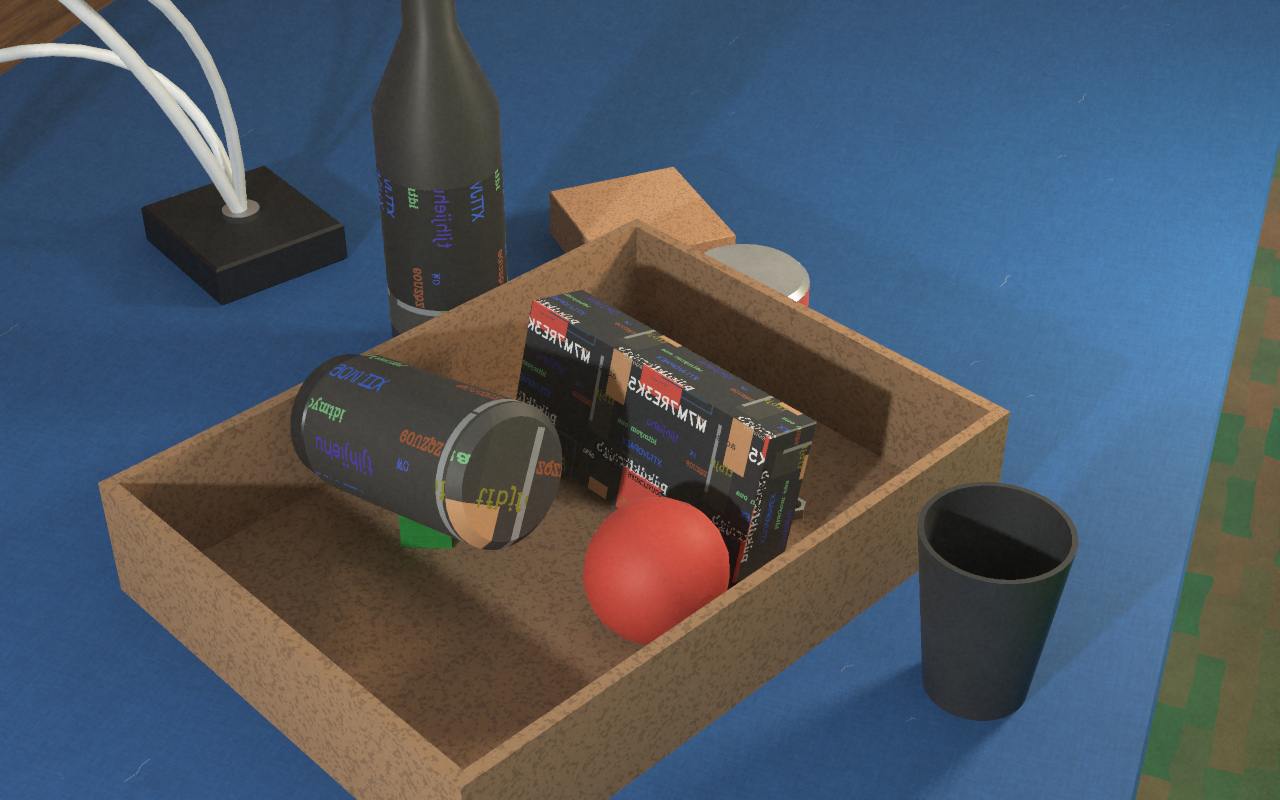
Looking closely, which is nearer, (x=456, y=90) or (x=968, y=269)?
(x=456, y=90)

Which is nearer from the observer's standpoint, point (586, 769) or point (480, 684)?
point (586, 769)

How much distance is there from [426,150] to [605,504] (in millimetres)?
231

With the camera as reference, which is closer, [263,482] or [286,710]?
[286,710]

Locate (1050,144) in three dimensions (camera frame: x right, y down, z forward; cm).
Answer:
(32.4, -20.2, 144.4)

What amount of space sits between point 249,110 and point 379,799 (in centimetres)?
77.6

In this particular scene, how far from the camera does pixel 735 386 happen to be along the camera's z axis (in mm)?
1013

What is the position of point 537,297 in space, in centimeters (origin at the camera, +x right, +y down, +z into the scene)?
(-6.4, -6.4, 115.1)

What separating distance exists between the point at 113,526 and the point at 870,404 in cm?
44.1

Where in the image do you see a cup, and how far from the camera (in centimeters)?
(984, 615), 88.2 centimeters

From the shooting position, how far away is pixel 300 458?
102.7 cm

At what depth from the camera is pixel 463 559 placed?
1.03 metres

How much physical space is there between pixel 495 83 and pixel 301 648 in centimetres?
76.4

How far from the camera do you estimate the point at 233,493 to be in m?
1.03

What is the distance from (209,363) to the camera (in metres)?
1.20

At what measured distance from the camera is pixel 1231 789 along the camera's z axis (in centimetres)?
184.4

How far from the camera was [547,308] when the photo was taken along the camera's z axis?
3.491 ft

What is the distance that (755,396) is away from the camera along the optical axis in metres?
1.01
